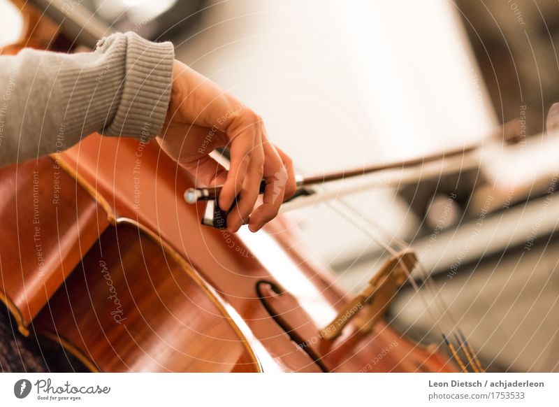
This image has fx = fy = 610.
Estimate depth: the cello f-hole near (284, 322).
0.544 metres.

